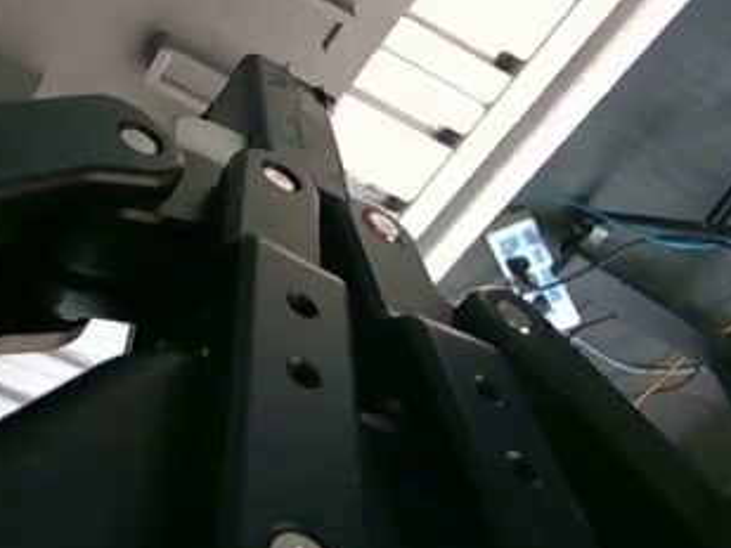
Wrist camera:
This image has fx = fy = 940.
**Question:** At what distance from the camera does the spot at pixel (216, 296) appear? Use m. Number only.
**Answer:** 0.098

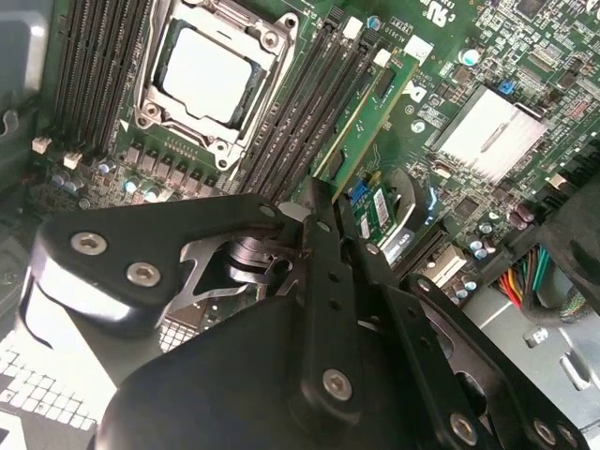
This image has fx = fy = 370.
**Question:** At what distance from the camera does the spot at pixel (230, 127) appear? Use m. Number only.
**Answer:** 0.226

